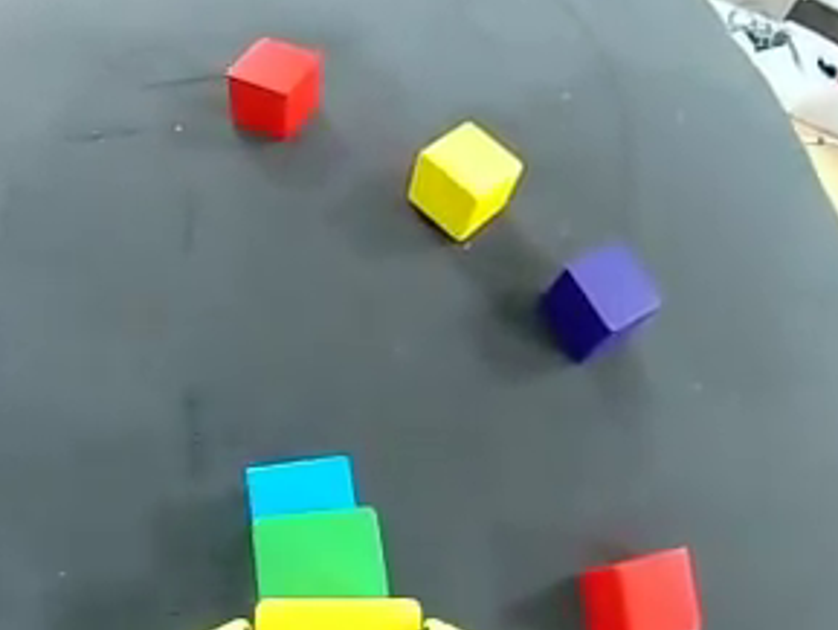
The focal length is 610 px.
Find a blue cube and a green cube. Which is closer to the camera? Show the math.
Blue cube: pixel (303, 486), depth ≈ 17.7 cm
Green cube: pixel (311, 553), depth ≈ 14.2 cm
Comparison: 14.2 < 17.7
Closer to the camera: green cube
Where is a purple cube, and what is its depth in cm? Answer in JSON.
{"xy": [601, 297], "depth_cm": 20.5}
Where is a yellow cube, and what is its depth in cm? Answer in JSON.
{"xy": [465, 175], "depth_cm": 21.8}
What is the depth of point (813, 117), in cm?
142.1
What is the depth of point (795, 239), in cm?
26.7
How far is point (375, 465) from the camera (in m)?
0.21
